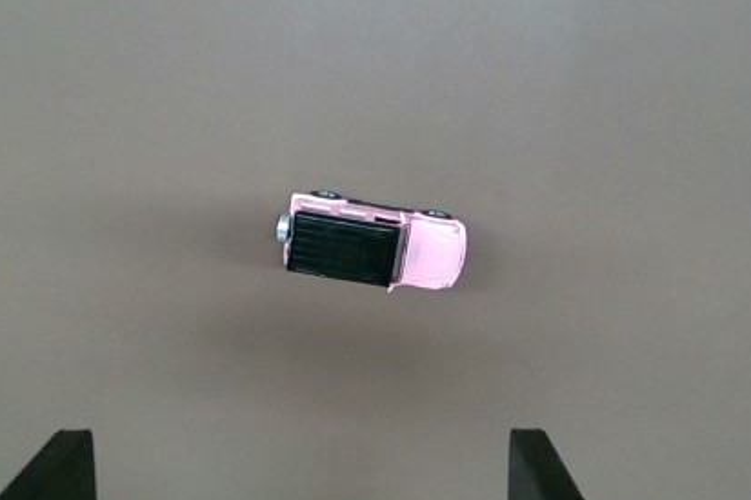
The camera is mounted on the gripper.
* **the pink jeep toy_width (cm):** 5
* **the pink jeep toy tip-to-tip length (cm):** 13
